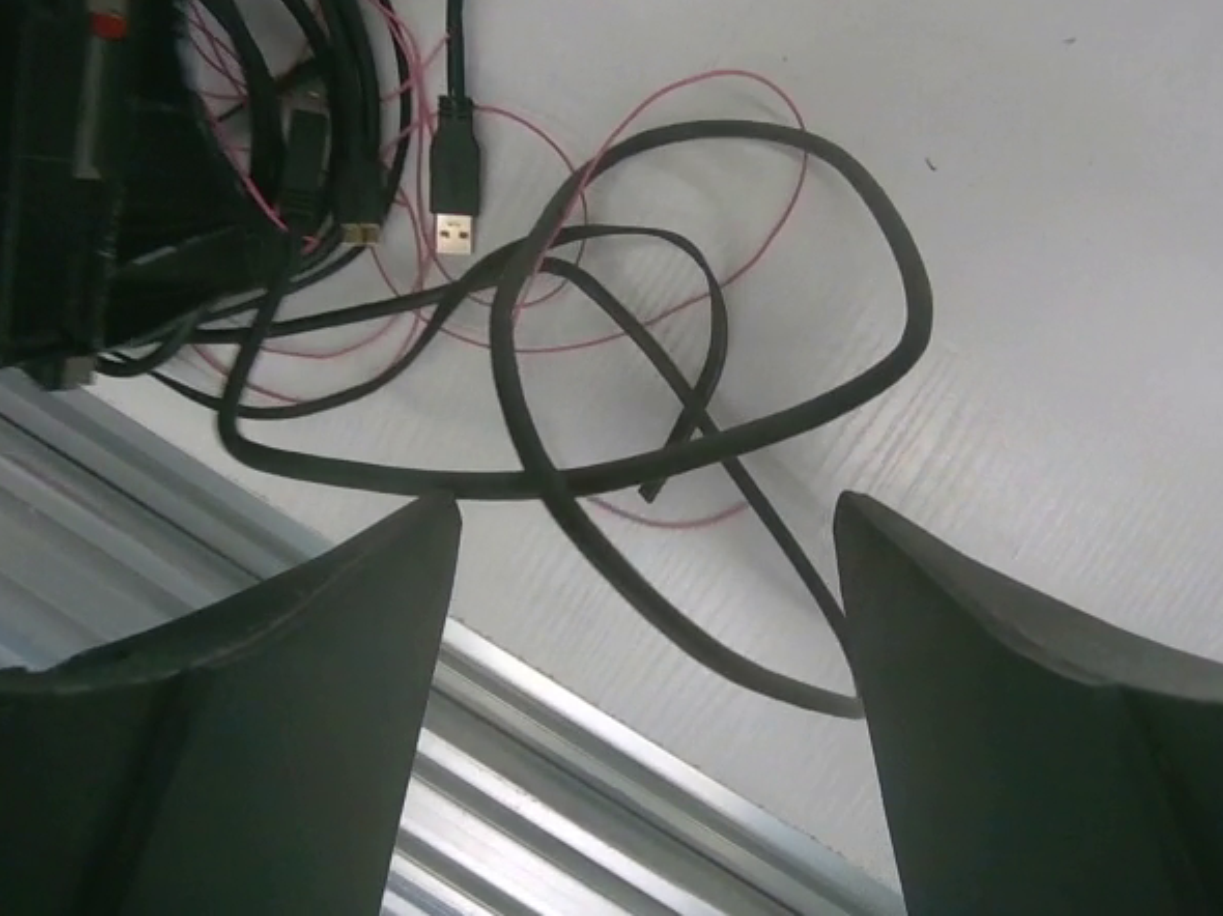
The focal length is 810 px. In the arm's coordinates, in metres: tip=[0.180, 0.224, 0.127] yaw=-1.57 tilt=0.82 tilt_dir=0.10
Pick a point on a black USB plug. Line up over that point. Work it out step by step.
Black USB plug: pixel (452, 158)
Going straight down, the gripper lands at: (680, 458)
Offset right in the image ~ -0.073 m
Offset up in the image ~ 0.097 m
Image right, in the arm's axes = (cos(yaw), sin(yaw)) = (cos(-1.57), sin(-1.57)) = (0.001, -1.000)
Image up, in the arm's axes = (-sin(yaw), cos(yaw)) = (1.000, 0.001)
Move = offset right * image right + offset up * image up = -0.073 * (0.001, -1.000) + 0.097 * (1.000, 0.001) = (0.097, 0.073) m
Target = tip + move = (0.180, 0.224) + (0.097, 0.073) = (0.277, 0.297) m
Length of the move = sqrt(0.097**2 + 0.073**2) = 0.121 m
Lined up to begin with (within 0.02 m)? 0.121 >= 0.02, so no
